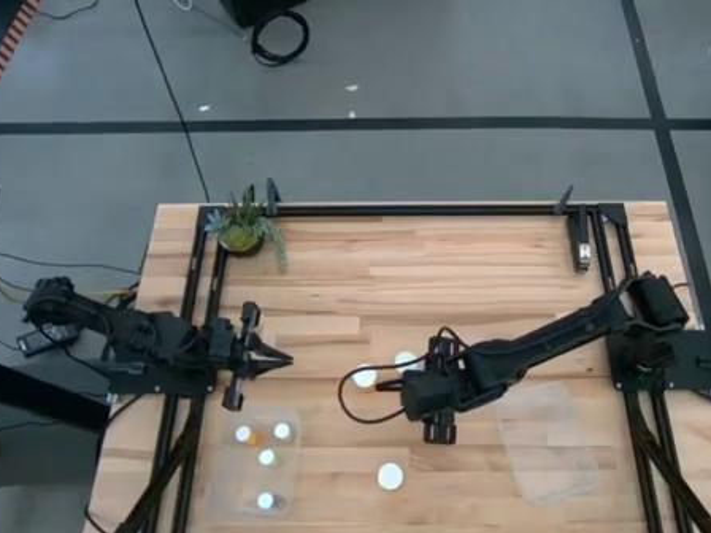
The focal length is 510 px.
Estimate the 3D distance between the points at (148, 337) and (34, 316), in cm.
30.2
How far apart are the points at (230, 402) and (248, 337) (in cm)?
11.5
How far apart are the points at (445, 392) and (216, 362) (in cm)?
37.0
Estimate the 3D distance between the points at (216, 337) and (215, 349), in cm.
2.0
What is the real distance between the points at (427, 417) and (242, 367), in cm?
32.3
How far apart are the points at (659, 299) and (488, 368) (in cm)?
24.8
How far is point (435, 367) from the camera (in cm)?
87.9
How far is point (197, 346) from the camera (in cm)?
83.3
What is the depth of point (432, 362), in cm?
87.9
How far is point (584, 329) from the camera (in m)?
0.666
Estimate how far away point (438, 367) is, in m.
0.888
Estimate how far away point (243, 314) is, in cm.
85.5
